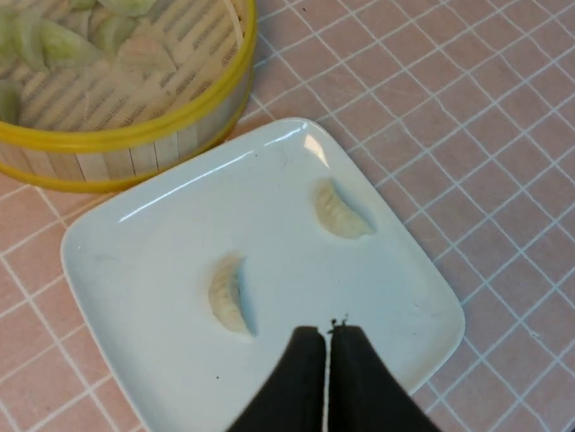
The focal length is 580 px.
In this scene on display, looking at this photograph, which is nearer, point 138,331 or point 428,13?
point 138,331

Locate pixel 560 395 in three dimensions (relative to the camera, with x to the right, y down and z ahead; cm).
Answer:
(21.1, 13.9, 43.6)

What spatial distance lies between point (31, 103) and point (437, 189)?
33.6cm

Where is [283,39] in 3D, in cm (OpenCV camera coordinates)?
(-0.4, -16.8, 55.3)

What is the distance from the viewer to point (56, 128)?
0.45 meters

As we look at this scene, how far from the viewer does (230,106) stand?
465mm

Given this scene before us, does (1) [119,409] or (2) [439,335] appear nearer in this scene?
(1) [119,409]

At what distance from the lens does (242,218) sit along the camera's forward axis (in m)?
0.46

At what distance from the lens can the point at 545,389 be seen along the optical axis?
437mm

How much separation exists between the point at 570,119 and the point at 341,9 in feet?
0.83

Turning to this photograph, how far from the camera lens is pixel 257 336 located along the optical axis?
0.42m

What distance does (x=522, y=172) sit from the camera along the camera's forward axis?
524 millimetres

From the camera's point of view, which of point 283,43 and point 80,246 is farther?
point 283,43

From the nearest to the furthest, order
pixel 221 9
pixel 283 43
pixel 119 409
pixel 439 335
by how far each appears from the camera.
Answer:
pixel 119 409
pixel 439 335
pixel 221 9
pixel 283 43

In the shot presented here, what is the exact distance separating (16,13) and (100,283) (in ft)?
0.72

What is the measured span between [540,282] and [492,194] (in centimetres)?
8.7

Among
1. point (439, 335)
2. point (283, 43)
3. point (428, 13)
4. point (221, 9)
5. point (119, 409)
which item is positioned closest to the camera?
point (119, 409)

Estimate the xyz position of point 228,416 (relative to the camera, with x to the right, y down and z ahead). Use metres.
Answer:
(-0.040, 0.136, 0.393)

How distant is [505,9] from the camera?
615 mm

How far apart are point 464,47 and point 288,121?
0.23m

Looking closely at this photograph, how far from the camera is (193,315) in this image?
420mm

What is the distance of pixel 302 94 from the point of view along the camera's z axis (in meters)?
0.53

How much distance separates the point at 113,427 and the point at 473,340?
0.27m
